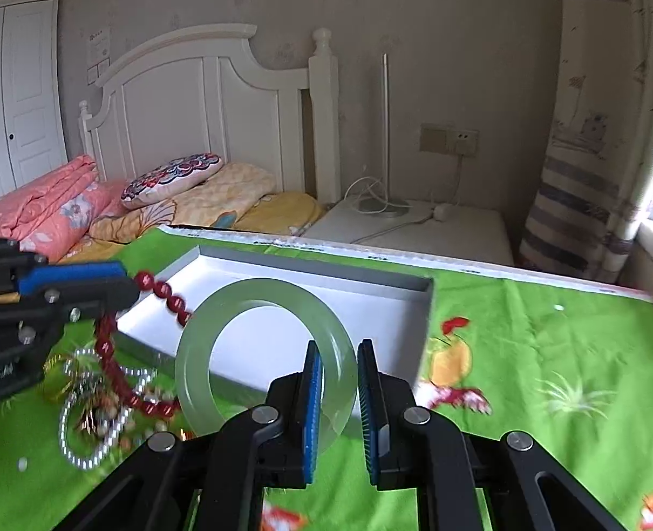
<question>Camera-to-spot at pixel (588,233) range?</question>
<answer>In this image, the depth of the spot at pixel (588,233) is roughly 543 mm.</answer>
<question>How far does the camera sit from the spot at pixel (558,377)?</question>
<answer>Seen from the camera, the spot at pixel (558,377) lies at a depth of 221 mm.</answer>
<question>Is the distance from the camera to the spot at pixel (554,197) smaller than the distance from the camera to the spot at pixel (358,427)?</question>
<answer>No</answer>
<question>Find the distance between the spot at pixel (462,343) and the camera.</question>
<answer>The distance between the lens and the spot at pixel (462,343) is 273 mm.</answer>
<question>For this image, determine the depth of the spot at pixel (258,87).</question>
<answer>Looking through the camera, the spot at pixel (258,87) is about 1007 mm away.</answer>
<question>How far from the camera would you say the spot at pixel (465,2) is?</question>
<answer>The distance between the lens and the spot at pixel (465,2) is 677 mm.</answer>
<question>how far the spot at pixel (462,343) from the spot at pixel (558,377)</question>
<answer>The spot at pixel (558,377) lies at a distance from the spot at pixel (462,343) of about 96 mm.</answer>
